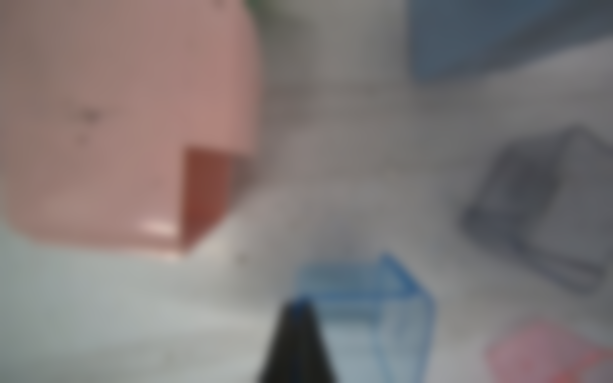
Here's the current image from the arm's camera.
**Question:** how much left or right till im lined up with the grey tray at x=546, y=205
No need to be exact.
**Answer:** 150 mm to the right

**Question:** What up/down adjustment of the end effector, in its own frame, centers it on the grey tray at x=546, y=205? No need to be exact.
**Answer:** 23 mm up

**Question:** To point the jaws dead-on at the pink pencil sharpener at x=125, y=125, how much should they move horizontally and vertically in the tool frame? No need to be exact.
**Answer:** 47 mm to the left, 77 mm up

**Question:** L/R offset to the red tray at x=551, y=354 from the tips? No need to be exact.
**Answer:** 168 mm to the right

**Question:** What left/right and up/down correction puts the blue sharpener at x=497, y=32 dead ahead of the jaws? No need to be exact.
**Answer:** 63 mm to the right, 100 mm up

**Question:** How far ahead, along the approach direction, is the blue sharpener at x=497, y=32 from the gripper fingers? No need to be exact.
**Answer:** 20 mm

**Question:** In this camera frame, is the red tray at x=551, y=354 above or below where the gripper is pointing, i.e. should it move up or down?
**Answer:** down

